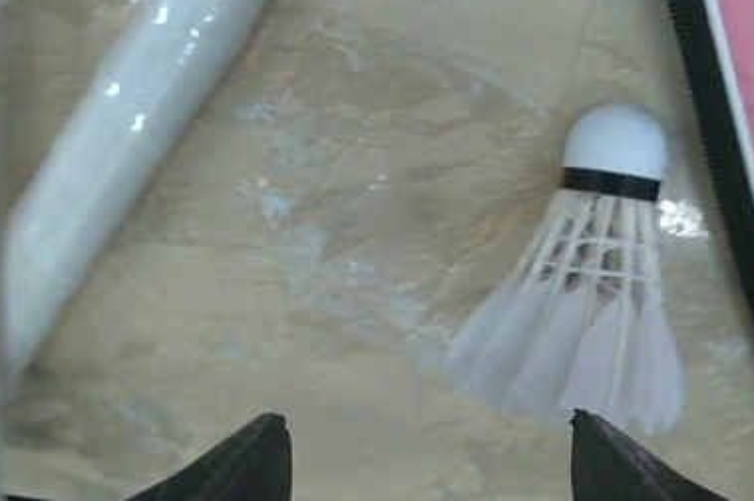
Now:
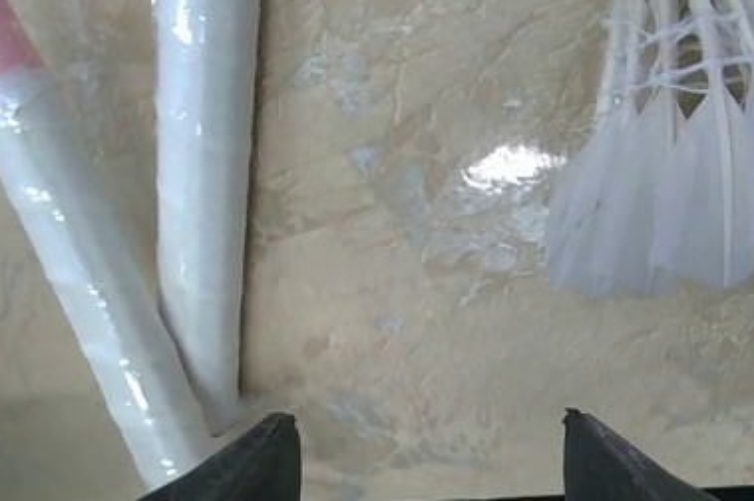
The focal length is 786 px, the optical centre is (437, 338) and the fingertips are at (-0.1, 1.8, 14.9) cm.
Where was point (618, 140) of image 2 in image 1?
[548, 302]
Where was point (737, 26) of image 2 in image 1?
[643, 254]
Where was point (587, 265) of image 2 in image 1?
[508, 385]
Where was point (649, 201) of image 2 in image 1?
[570, 358]
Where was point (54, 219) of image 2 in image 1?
out of view
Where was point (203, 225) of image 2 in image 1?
[94, 211]
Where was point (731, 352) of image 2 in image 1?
[513, 455]
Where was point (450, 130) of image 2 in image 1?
[367, 215]
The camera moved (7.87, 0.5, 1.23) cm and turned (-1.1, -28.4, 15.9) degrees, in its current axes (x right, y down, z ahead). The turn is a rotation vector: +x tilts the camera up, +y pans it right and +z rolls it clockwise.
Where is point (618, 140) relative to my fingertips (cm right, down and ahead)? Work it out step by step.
Match in image 1: (548, 302)
Lens distortion: small
With the camera's turn undone = (548, 302) rotated by (1.1, 28.4, -15.9) degrees = (990, 178)
Shift in x = 990 − 618 = 372 px
Pixels from centre = 990 − 437 = 553 px
Depth = (focal length × move right − pixels from centre × move ahead) ÷ shift = (786 × 7.87 − 553 × 1.23) ÷ 372 = (6185.82 − 680.19) ÷ 372 = 5505.63 ÷ 372 = 14.8 cm
Right of the camera = (x − centre x) × depth ÷ focal length = (618 − 437) × 14.8 ÷ 786 = 3.4 cm
Down from the camera = (y − centre y) × depth ÷ focal length = (140 − 338) × 14.8 ÷ 786 = -3.7 cm
Offset = (right, down, depth) − fingertips = (3.4, -3.7, 14.8) − (-0.1, 1.8, 14.9) = (3.5, -5.5, -0.1) cm
Would the fingertips close on that exact spot? no
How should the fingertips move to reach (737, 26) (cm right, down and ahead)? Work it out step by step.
Match in image 1: (643, 254)
Lens distortion: small
With the camera's turn undone = (643, 254) rotated by (1.1, 28.4, -15.9) degrees = (1117, 74)
Shift in x = 1117 − 737 = 380 px
Pixels from centre = 1117 − 437 = 680 px
Depth = (focal length × move right − pixels from centre × move ahead) ÷ shift = (786 × 7.87 − 680 × 1.23) ÷ 380 = (6185.82 − 836.4) ÷ 380 = 5349.42 ÷ 380 = 14.1 cm
Right of the camera = (x − centre x) × depth ÷ focal length = (737 − 437) × 14.1 ÷ 786 = 5.4 cm
Down from the camera = (y − centre y) × depth ÷ focal length = (26 − 338) × 14.1 ÷ 786 = -5.6 cm
Offset = (right, down, depth) − fingertips = (5.4, -5.6, 14.1) − (-0.1, 1.8, 14.9) = (5.5, -7.4, -0.8) cm
Would the fingertips close on that exact spot? no
